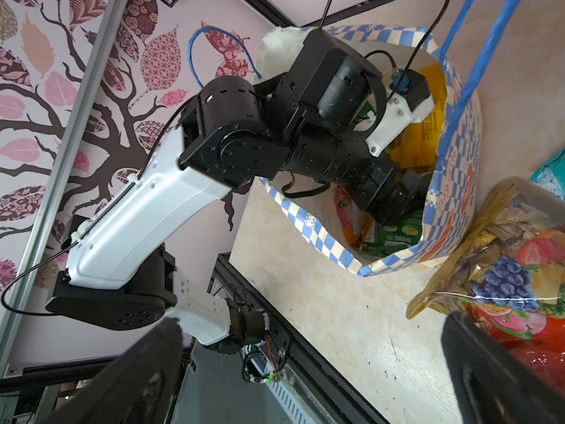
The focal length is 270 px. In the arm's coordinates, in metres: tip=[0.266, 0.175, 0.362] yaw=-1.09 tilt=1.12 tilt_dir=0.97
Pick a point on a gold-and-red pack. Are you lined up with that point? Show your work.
Gold-and-red pack: at (555, 300)
Spot straight below the gripper: (508, 325)
Error right in the picture ≈ 0.049 m
Error up in the picture ≈ 0.020 m
Picture right, in the arm's axes = (cos(yaw), sin(yaw)) = (cos(-1.09), sin(-1.09)) = (0.462, -0.887)
Picture up, in the arm's axes = (-sin(yaw), cos(yaw)) = (0.887, 0.462)
Move = error right × picture right + error up × picture up = 0.049 × (0.462, -0.887) + 0.020 × (0.887, 0.462) = (0.040, -0.034) m
New position = tip + move = (0.266, 0.175) + (0.040, -0.034) = (0.306, 0.141) m
Distance to move = √(0.040² + (-0.034)²) = 0.052 m
Lined up (within 0.02 m)? 0.052 ≥ 0.02, so no
